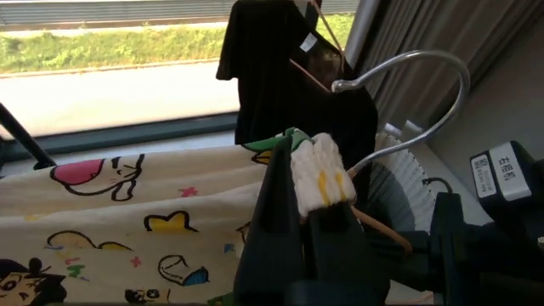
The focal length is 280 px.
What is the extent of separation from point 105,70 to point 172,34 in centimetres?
77.2

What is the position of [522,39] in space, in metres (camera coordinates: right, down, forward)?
(1.091, -0.494, 1.204)

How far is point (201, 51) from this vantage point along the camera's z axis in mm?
3100

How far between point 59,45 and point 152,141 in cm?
224.3

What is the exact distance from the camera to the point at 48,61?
2.626m

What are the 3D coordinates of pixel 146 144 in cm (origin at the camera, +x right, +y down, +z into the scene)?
(-52.9, -4.0, 118.7)

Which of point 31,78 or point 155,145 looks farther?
point 31,78

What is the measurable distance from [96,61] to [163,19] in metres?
0.795

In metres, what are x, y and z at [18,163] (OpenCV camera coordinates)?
(-0.956, 0.039, 1.050)

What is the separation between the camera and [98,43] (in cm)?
268.6

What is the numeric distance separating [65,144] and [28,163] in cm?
14.3

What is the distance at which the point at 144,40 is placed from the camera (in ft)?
9.214

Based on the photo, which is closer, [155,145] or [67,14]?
[155,145]

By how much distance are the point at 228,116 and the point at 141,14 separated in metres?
2.097

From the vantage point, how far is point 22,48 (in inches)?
98.68

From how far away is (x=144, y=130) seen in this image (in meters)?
1.184

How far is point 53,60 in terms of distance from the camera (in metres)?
2.639

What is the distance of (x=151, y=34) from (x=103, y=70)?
628 mm

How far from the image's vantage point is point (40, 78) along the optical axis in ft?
8.718

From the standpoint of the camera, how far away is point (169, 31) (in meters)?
2.858
